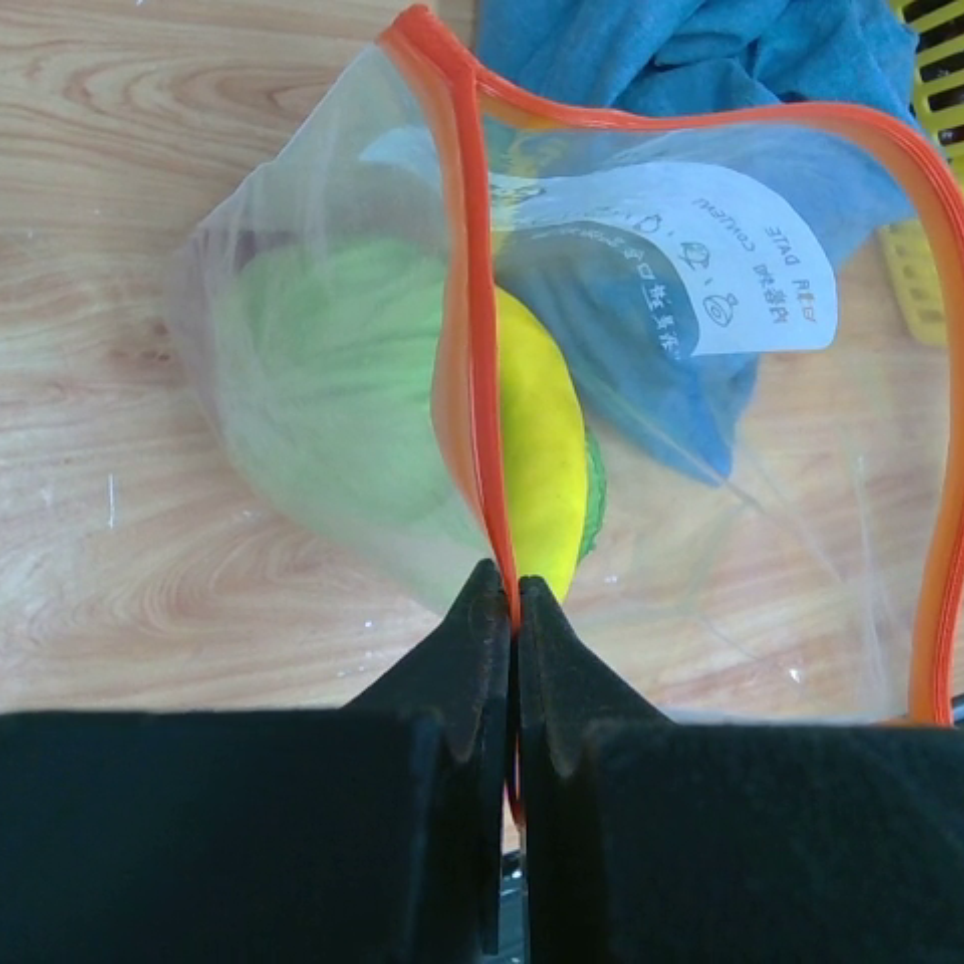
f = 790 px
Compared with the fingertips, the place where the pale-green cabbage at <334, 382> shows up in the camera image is higher.
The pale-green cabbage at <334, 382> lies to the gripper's left.
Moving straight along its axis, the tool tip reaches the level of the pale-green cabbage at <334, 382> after 8.6 centimeters.
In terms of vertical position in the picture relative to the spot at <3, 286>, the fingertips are further down.
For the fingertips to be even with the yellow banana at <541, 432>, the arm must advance 10.4 centimeters.
